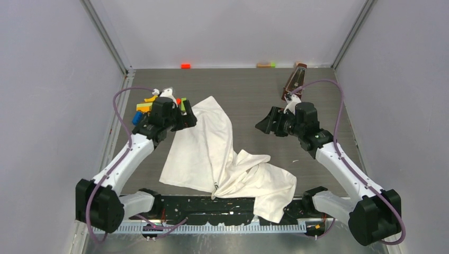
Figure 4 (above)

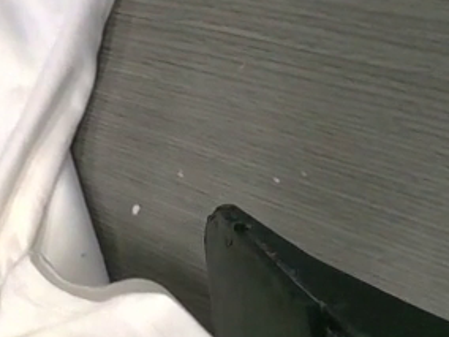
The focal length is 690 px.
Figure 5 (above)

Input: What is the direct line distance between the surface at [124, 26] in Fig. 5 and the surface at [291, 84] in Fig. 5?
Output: 8.9 cm
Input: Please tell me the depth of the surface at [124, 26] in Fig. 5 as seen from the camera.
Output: 32.9 cm
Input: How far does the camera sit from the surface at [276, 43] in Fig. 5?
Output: 29.8 cm
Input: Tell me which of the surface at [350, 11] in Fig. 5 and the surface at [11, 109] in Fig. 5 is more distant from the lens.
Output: The surface at [11, 109] in Fig. 5
